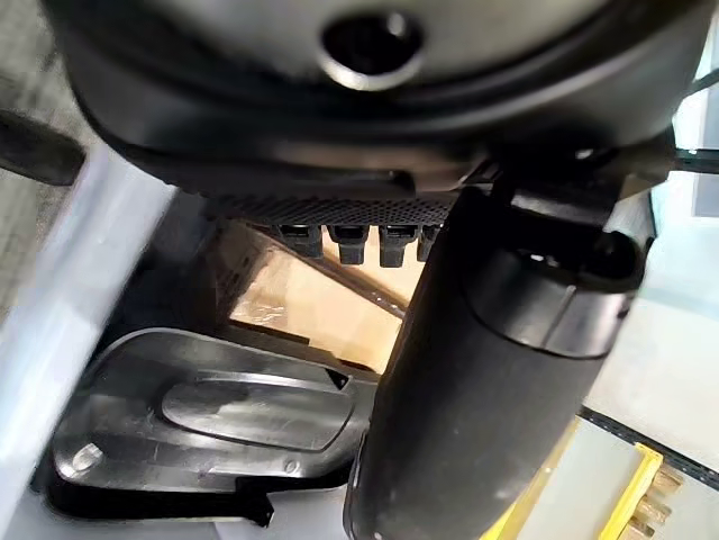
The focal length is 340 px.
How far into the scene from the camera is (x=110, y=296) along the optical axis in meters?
0.141

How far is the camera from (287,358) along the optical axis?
27.1 centimetres

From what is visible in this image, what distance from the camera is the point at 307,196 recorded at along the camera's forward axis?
68mm

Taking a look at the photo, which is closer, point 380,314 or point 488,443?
point 488,443

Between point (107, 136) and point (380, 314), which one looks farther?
point (380, 314)

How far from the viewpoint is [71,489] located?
196mm

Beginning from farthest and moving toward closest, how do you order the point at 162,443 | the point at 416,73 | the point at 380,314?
1. the point at 380,314
2. the point at 162,443
3. the point at 416,73

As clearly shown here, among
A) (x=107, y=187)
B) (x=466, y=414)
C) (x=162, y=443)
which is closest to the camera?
(x=466, y=414)

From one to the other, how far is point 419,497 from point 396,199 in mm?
66

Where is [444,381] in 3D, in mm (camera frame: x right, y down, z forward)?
(13, 19, 67)

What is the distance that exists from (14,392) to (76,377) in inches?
0.81

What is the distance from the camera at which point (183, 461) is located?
0.243 meters

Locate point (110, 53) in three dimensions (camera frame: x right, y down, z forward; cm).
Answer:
(-3.4, -3.0, 4.3)

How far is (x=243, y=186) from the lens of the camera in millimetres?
62

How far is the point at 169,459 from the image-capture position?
236 millimetres

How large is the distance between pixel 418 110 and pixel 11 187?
647 mm

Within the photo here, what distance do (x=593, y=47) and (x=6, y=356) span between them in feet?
0.660

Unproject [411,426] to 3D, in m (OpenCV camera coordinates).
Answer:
(0.008, 0.030, 0.073)

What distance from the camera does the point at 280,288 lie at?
265mm

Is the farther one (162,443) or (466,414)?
(162,443)

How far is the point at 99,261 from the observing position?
0.132 meters

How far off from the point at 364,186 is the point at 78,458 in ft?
0.837

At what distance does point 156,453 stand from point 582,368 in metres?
0.271
